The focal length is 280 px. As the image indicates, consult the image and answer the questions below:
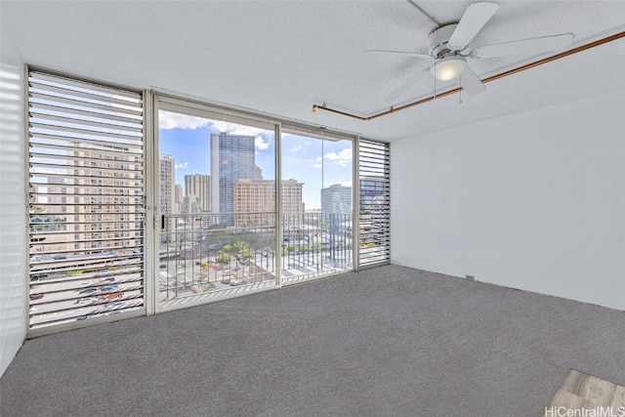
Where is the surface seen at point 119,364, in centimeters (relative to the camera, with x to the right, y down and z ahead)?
(-136, 110, 198)

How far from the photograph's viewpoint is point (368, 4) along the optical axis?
5.34ft

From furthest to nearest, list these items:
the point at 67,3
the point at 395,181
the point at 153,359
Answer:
the point at 395,181, the point at 153,359, the point at 67,3

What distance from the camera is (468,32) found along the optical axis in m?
1.61

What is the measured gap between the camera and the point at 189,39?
1.97m

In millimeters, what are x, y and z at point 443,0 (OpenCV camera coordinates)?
(744, -1178, 1590)

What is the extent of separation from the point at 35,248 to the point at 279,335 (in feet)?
7.16

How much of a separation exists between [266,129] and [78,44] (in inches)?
79.5

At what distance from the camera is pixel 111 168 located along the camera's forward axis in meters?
2.66

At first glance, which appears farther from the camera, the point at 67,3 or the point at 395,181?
the point at 395,181

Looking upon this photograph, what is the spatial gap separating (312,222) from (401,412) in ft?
10.5

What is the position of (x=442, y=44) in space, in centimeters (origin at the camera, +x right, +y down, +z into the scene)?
(85, -107, 183)

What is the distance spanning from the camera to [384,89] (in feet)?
9.28

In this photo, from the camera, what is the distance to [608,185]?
298cm

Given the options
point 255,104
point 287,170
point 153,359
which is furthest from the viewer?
point 287,170

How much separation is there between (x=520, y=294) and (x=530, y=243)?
2.15 feet

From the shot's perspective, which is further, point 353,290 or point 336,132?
point 336,132

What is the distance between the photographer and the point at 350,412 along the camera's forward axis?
152cm

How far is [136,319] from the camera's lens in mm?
2740

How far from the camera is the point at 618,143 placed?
2.93 meters

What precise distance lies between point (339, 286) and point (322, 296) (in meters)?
0.47

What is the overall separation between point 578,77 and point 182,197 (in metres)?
4.11

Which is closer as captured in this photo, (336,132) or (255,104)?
(255,104)
